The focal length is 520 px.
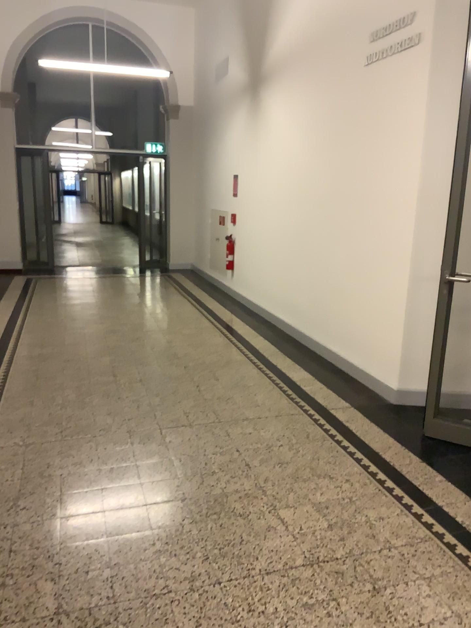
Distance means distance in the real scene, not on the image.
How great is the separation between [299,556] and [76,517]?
1.04 metres

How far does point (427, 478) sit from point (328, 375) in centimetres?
166

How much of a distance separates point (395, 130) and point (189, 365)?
8.19 ft

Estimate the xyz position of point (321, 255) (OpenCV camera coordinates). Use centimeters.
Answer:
(82, -49, 497)

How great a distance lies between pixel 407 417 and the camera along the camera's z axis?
3.65m

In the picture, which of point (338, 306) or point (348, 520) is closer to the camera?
point (348, 520)

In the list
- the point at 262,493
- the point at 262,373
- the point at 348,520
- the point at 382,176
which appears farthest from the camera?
the point at 262,373

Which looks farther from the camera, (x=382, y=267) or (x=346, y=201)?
(x=346, y=201)

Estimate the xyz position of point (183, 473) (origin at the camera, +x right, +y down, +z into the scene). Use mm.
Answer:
(-274, 904, 2846)

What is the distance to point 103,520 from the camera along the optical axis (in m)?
2.43

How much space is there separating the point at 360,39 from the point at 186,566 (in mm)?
3958

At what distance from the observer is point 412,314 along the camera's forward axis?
12.4 feet

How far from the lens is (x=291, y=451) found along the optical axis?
3.13 meters

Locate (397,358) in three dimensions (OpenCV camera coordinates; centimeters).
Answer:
(120, 38, 387)

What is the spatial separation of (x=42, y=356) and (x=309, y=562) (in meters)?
3.32

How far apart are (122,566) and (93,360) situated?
268cm

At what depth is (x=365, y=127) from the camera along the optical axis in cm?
414

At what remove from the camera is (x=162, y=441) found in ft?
10.5

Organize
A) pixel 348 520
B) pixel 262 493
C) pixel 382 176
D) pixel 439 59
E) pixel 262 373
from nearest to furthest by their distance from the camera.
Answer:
pixel 348 520
pixel 262 493
pixel 439 59
pixel 382 176
pixel 262 373

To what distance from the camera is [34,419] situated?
3457 mm

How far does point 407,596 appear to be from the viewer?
2029mm

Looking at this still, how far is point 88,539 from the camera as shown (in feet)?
7.51

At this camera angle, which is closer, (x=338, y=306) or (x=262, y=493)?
(x=262, y=493)
